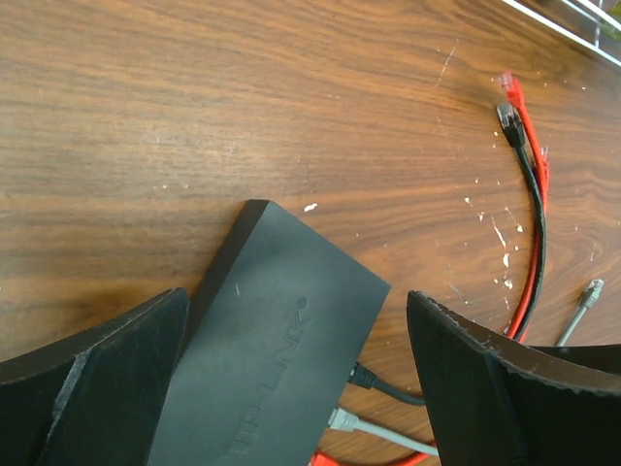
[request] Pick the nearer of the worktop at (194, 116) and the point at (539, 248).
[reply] worktop at (194, 116)
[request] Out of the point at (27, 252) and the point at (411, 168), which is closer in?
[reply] point at (27, 252)
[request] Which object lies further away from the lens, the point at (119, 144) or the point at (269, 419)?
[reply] point at (269, 419)
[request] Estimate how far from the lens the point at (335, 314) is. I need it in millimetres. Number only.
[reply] 211
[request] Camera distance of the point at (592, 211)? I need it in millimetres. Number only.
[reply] 447
